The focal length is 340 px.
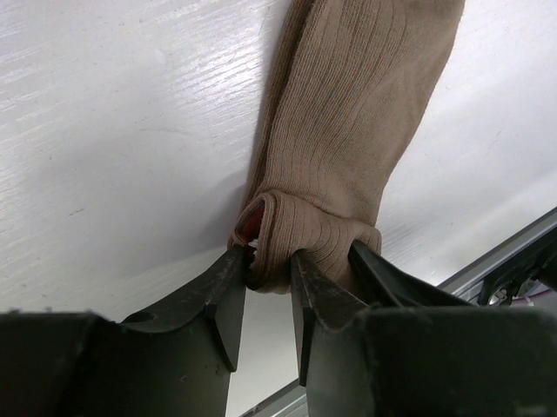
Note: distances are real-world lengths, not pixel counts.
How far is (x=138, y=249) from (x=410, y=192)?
15.2 cm

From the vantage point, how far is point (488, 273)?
0.342m

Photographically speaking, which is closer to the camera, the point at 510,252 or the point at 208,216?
the point at 208,216

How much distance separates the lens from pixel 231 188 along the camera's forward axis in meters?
0.139

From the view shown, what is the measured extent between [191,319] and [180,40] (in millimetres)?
80

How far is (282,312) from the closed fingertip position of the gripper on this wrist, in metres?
0.071

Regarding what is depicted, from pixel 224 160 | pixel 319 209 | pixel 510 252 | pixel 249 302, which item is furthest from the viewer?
pixel 510 252

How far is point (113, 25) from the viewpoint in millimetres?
91

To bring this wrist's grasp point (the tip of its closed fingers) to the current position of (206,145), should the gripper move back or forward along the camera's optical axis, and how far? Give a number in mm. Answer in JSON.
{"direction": "back", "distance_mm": 26}

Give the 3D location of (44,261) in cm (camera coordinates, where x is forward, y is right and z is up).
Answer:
(11.8, -8.3, -1.7)

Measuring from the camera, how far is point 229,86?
11.6 cm

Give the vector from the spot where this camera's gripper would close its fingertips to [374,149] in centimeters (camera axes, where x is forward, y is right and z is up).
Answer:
(0.9, 5.0, 4.6)

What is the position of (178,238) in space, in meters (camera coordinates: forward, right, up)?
(0.140, -0.042, -0.010)

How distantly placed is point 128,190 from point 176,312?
6.0cm

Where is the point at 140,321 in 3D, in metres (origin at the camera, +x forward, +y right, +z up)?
(0.068, -0.028, -0.022)

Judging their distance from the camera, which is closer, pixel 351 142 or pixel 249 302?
pixel 351 142

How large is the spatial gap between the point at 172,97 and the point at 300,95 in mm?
47

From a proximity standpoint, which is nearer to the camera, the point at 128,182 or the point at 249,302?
the point at 128,182

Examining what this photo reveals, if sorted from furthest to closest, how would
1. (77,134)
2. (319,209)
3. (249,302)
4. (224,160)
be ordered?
(249,302)
(319,209)
(224,160)
(77,134)

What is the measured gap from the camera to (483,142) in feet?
0.689

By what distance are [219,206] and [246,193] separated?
13 millimetres

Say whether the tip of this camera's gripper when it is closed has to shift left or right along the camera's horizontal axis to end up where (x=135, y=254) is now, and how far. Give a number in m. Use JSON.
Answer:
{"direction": "left", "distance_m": 0.052}

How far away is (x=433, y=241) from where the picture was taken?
25.1 cm

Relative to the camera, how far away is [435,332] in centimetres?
3.3

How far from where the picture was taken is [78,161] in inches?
4.15

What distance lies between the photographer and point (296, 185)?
145 millimetres
